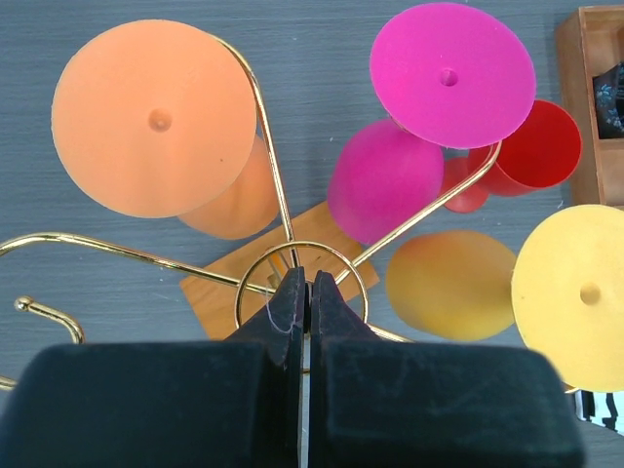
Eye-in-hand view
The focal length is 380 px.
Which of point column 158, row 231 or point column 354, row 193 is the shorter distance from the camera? point column 354, row 193
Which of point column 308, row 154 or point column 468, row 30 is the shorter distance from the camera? point column 468, row 30
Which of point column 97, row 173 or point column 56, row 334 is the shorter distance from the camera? point column 97, row 173
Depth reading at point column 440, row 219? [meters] 0.497
